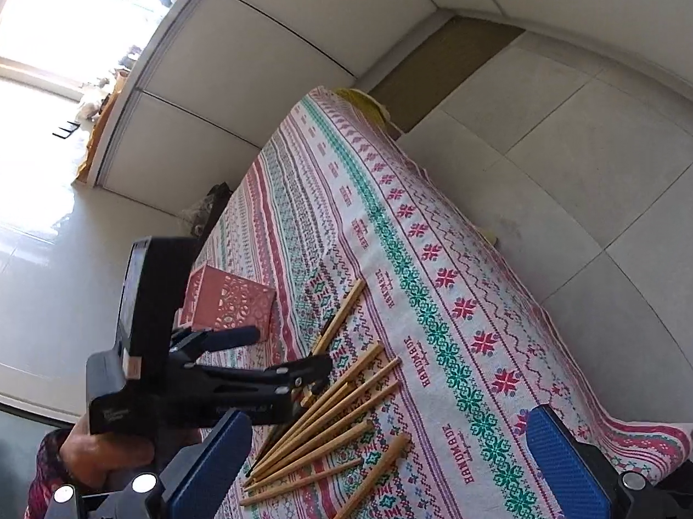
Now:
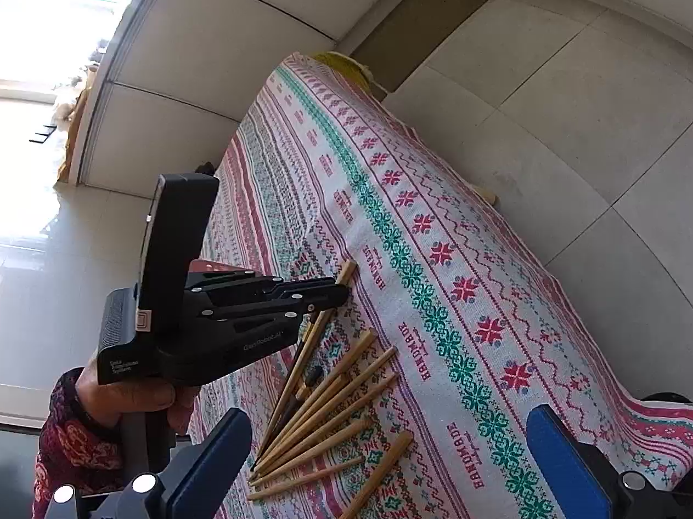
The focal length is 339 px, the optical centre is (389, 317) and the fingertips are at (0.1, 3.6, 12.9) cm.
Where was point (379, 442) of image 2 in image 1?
[378, 444]
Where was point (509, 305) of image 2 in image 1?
[501, 323]
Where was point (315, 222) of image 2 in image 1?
[332, 246]
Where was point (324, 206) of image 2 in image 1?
[342, 232]
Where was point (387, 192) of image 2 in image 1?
[401, 223]
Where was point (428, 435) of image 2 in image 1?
[424, 436]
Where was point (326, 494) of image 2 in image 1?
[322, 495]
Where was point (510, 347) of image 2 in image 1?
[500, 357]
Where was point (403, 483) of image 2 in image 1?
[398, 482]
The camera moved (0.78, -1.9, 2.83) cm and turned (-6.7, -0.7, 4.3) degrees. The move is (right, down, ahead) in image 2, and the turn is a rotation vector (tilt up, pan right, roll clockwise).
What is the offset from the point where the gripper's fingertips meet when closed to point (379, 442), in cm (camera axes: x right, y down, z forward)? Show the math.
Match in image 1: (378, 444)
Lens distortion: small
Without the rotation = (378, 444) rotated by (6.7, 0.7, -4.3) degrees = (390, 401)
Parallax in y = 401 − 442 = -41 px
Pixels from centre = 401 − 317 = 84 px
Depth = (focal length × move down − pixels from centre × move ahead) ÷ parallax = (339 × (-1.9) − 84 × 2.83) ÷ (-41) = (-644.1 − 237.72) ÷ (-41) = -881.82 ÷ (-41) = 21.5 cm
Right of the camera ≈ -0.7 cm
Down from the camera ≈ 8.3 cm
Offset = (right, down, depth) − fingertips = (-0.7, 8.3, 21.5) − (0.1, 3.6, 12.9) = (-0.8, 4.7, 8.6) cm
Between the fingers? no
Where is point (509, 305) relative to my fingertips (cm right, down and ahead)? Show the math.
Match in image 1: (501, 323)
Lens distortion: small
Without the rotation = (501, 323) rotated by (6.7, 0.7, -4.3) degrees = (505, 275)
Parallax in y = 275 − 305 = -30 px
Pixels from centre = 275 − 317 = -42 px
Depth = (focal length × move down − pixels from centre × move ahead) ÷ parallax = (339 × (-1.9) − (-42) × 2.83) ÷ (-30) = (-644.1 − (-118.86)) ÷ (-30) = -525.24 ÷ (-30) = 17.5 cm
Right of the camera ≈ 6.5 cm
Down from the camera ≈ -0.7 cm
Offset = (right, down, depth) − fingertips = (6.5, -0.7, 17.5) − (0.1, 3.6, 12.9) = (6.4, -4.3, 4.6) cm
Between the fingers? no
